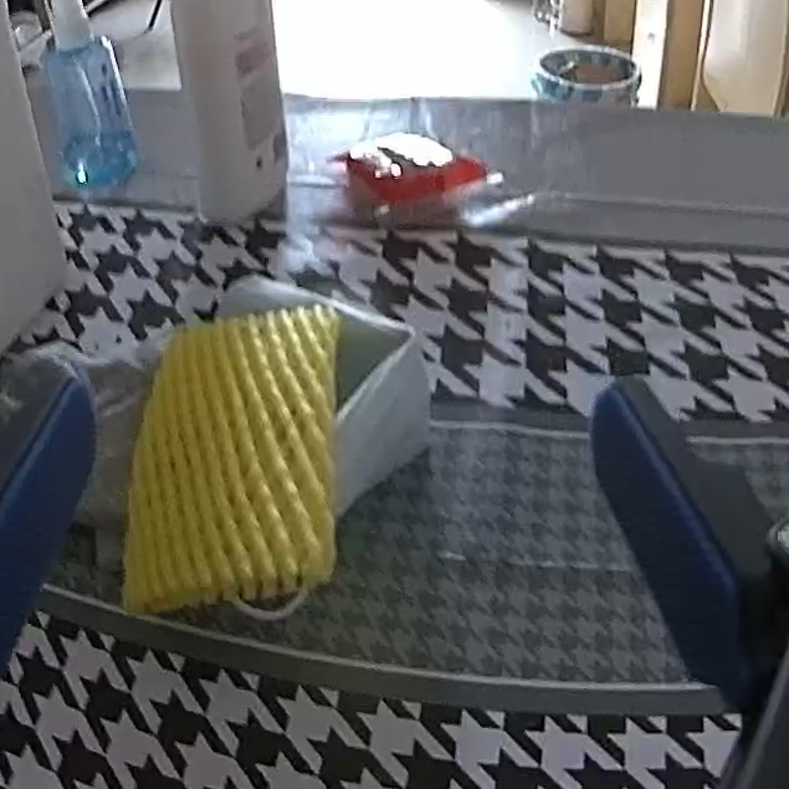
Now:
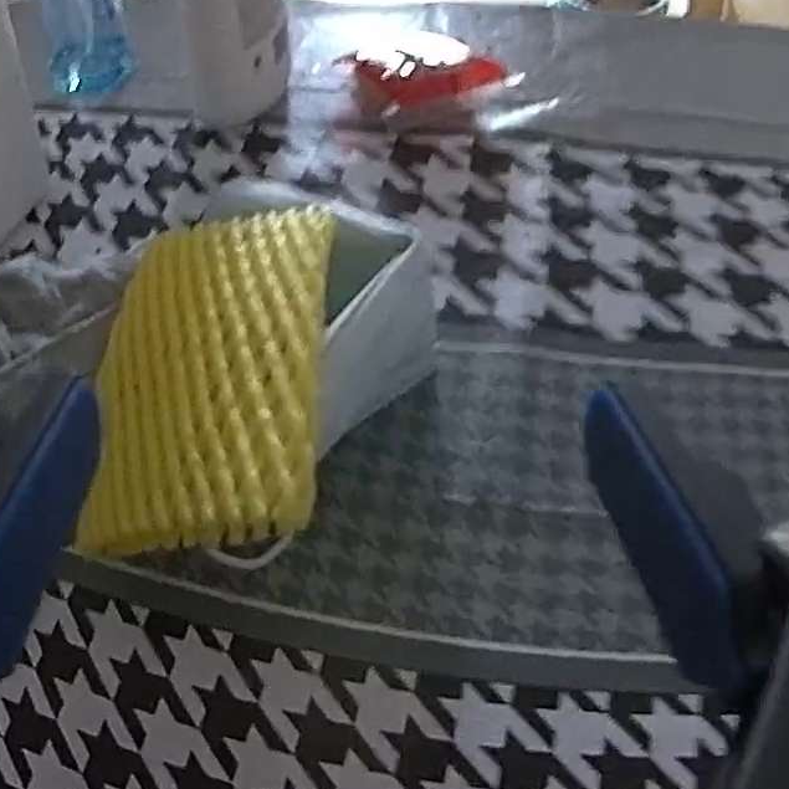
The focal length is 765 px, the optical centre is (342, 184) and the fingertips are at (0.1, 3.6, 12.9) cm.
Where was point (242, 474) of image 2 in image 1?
[273, 538]
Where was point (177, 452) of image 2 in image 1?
[213, 521]
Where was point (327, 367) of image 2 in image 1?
[340, 447]
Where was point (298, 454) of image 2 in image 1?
[321, 520]
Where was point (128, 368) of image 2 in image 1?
[163, 448]
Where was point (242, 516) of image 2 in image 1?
[277, 572]
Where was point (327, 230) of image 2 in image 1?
[334, 327]
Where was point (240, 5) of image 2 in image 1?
[245, 112]
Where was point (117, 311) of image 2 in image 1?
[147, 397]
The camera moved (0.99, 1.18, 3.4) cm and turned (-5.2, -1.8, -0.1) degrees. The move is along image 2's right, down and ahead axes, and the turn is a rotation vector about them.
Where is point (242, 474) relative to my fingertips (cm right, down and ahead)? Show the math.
Match in image 1: (273, 538)
Lens distortion: large, but it mostly cancels out here
Without the rotation = (273, 538) rotated by (5.2, 1.8, 0.1) degrees = (299, 456)
Parallax in x = 299 - 242 = 57 px
Pixels from centre = 299 - 342 = -43 px
Depth = (focal length * move right - pixels from centre * move ahead) / parallax = (765 * 0.99 - (-43) * 3.4) / 57 = (757.35 - (-146.2)) / 57 = 903.55 / 57 = 15.9 cm
Right of the camera ~ -2.2 cm
Down from the camera ~ 6.4 cm
Offset = (right, down, depth) - fingertips = (-2.2, 6.4, 15.9) - (0.1, 3.6, 12.9) = (-2.3, 2.8, 3.0) cm
Between the fingers? no
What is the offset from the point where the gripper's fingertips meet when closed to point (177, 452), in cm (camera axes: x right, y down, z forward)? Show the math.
Match in image 1: (213, 521)
Lens distortion: large, but it mostly cancels out here
Without the rotation = (213, 521) rotated by (5.2, 1.8, 0.1) degrees = (241, 440)
Parallax in x = 241 - 177 = 64 px
Pixels from centre = 241 - 342 = -101 px
Depth = (focal length * move right - pixels from centre * move ahead) / parallax = (765 * 0.99 - (-101) * 3.4) / 64 = (757.35 - (-343.4)) / 64 = 1100.75 / 64 = 17.2 cm
Right of the camera ~ -4.0 cm
Down from the camera ~ 6.4 cm
Offset = (right, down, depth) - fingertips = (-4.0, 6.4, 17.2) - (0.1, 3.6, 12.9) = (-4.1, 2.8, 4.3) cm
Between the fingers? no
